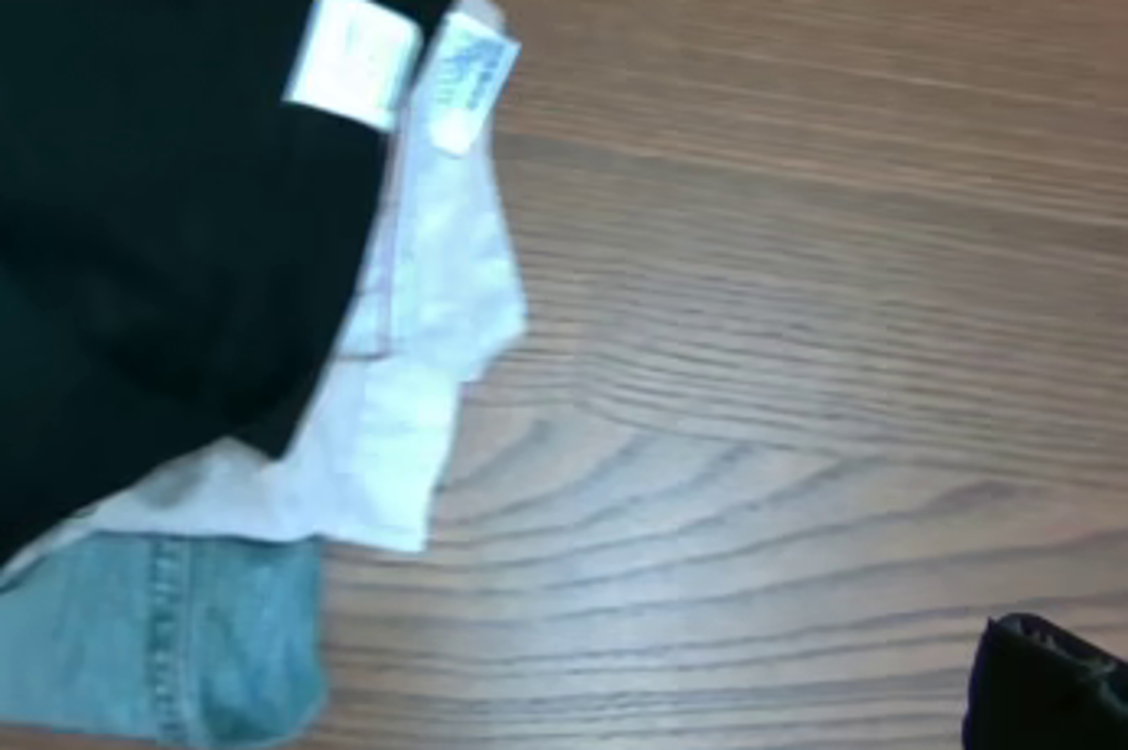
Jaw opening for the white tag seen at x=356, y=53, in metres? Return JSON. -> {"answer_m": 0.024}
